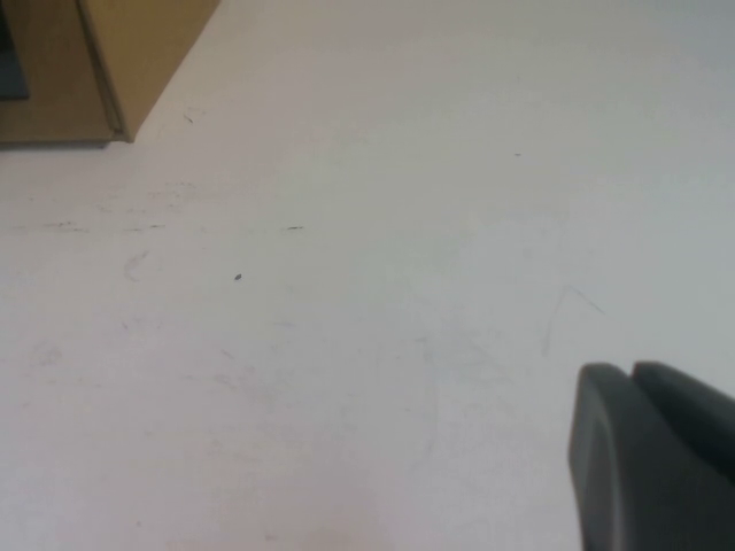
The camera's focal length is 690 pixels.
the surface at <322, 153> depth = 46.4cm.
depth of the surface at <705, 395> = 9.8cm.
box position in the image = <139, 47>
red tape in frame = No.
